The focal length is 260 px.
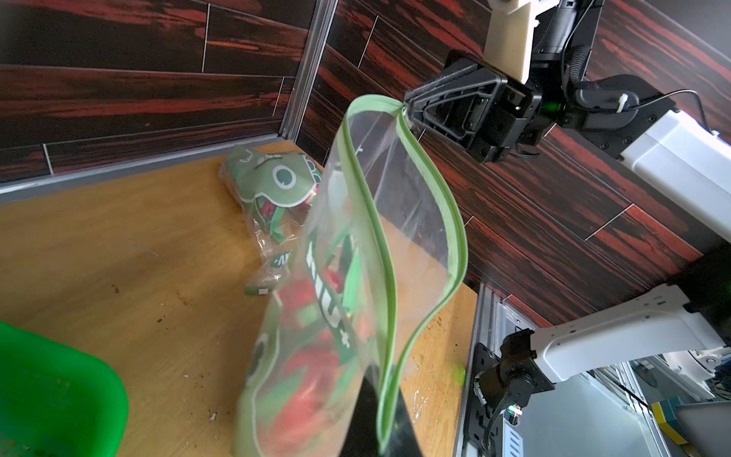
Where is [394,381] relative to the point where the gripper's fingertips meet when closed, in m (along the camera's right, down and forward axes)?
(0.006, -0.006, -0.014)

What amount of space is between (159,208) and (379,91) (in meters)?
0.533

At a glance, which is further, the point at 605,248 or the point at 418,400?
the point at 605,248

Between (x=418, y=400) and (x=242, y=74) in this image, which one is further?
(x=242, y=74)

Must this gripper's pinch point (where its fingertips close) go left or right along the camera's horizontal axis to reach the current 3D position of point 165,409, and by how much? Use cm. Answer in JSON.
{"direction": "left", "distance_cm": 23.4}

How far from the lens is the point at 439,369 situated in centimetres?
49.7

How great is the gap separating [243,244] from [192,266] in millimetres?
86

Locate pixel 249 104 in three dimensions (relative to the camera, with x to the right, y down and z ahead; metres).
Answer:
(-0.308, -0.293, 0.630)

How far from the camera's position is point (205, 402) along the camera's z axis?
303 mm

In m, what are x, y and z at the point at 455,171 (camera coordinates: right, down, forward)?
(0.210, -0.145, 0.662)

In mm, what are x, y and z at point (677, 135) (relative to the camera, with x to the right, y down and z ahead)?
(294, -88, 248)

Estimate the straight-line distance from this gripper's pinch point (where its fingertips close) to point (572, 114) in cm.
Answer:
32.1

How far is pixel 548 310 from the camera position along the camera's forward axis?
0.710 m

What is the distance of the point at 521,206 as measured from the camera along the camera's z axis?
0.631m

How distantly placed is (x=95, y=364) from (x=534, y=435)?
667mm

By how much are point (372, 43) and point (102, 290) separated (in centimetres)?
67.3

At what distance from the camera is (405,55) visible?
0.603 meters

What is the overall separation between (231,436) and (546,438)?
0.571 m

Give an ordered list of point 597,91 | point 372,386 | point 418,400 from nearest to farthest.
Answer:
point 372,386
point 597,91
point 418,400

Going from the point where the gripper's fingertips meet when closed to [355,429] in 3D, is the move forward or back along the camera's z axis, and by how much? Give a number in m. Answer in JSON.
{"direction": "back", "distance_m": 0.030}

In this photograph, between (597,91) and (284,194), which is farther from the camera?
(284,194)

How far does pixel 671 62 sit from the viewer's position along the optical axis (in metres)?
0.449

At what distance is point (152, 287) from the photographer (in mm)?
354

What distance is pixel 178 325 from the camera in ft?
1.118

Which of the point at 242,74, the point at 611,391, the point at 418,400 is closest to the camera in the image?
the point at 418,400

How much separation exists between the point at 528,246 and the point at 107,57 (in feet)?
2.870

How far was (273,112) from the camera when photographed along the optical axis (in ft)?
2.365
